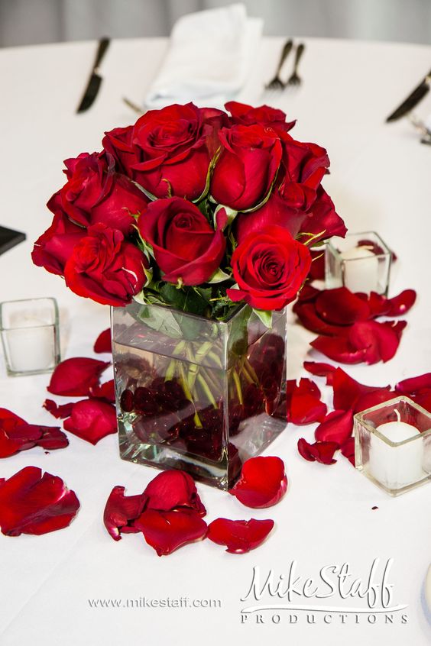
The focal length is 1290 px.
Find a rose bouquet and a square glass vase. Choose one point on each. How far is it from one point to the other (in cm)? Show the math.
Rose bouquet: at (192, 266), depth ≈ 81.8 cm
Square glass vase: at (197, 389), depth ≈ 89.4 cm
Offset in the image plane ≈ 8.2 cm
Depth offset = 89.4 − 81.8 = 7.6 cm
Total distance = √(offset in the image plane² + depth offset²) = √(8.2² + 7.6²) = 11.2 cm
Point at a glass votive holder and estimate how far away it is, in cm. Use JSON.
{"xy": [358, 263], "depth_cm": 109.2}
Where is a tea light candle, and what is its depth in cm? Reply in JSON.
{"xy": [396, 457], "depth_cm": 88.1}
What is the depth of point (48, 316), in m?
1.05
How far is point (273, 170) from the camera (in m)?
0.84
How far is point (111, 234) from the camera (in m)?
0.83
